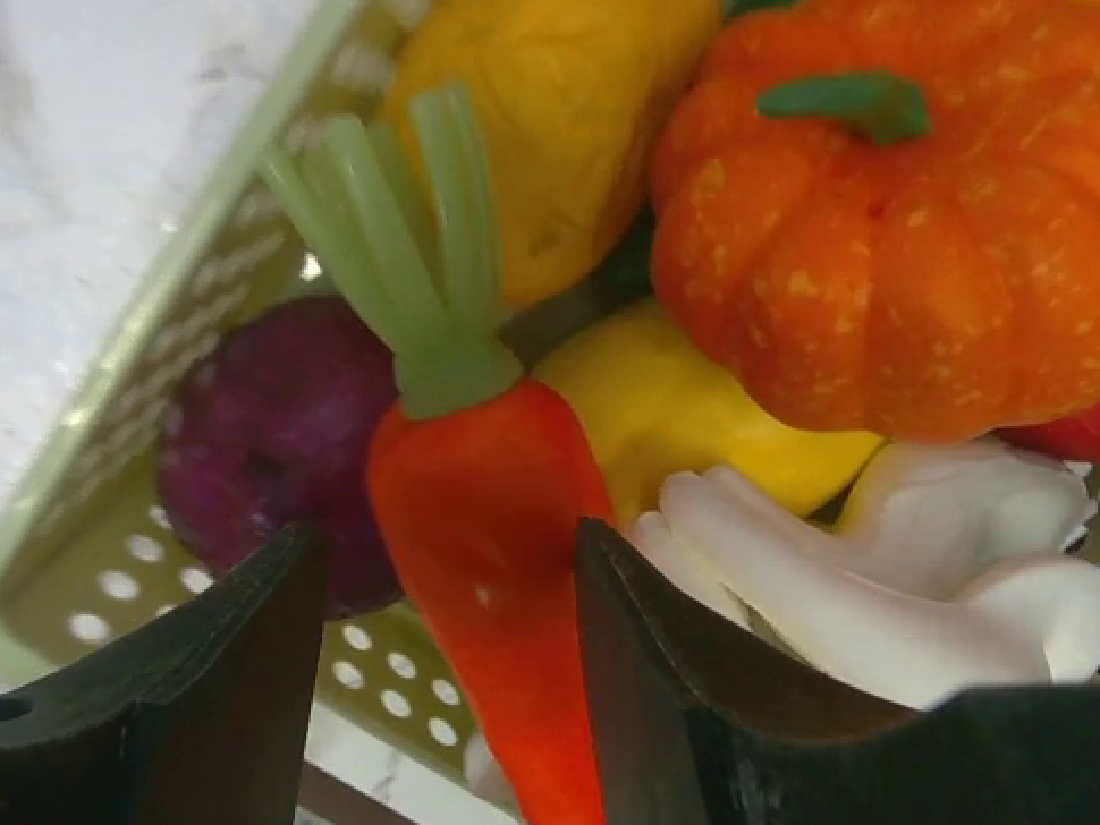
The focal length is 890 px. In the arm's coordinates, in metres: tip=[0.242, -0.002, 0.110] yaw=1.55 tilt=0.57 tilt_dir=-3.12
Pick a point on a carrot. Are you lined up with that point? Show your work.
Carrot: pixel (511, 669)
Where the gripper would land: (445, 541)
Gap right in the picture: about 0.010 m
Gap up in the picture: about -0.023 m
Picture right, in the arm's axes = (cos(yaw), sin(yaw)) = (cos(1.55), sin(1.55)) = (0.021, 1.000)
Picture up, in the arm's axes = (-sin(yaw), cos(yaw)) = (-1.000, 0.021)
Move = gap right * picture right + gap up * picture up = 0.010 * (0.021, 1.000) + (-0.023) * (-1.000, 0.021) = (0.023, 0.010) m
New position = tip + move = (0.242, -0.002) + (0.023, 0.010) = (0.265, 0.008) m
Distance to move = sqrt(0.023^2 + 0.010^2) = 0.025 m
Lined up (within 0.02 m)? 0.025 >= 0.02, so no
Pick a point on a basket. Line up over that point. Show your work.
Basket: pixel (137, 386)
Where the gripper would land: (445, 541)
Gap right in the picture: about -0.059 m
Gap up in the picture: about 0.021 m
Picture right, in the arm's axes = (cos(yaw), sin(yaw)) = (cos(1.55), sin(1.55)) = (0.021, 1.000)
Picture up, in the arm's axes = (-sin(yaw), cos(yaw)) = (-1.000, 0.021)
Move = gap right * picture right + gap up * picture up = -0.059 * (0.021, 1.000) + 0.021 * (-1.000, 0.021) = (-0.022, -0.059) m
New position = tip + move = (0.242, -0.002) + (-0.022, -0.059) = (0.220, -0.061) m
Distance to move = sqrt((-0.022)^2 + (-0.059)^2) = 0.063 m
Lined up to begin with (within 0.02 m)? 0.063 >= 0.02, so no
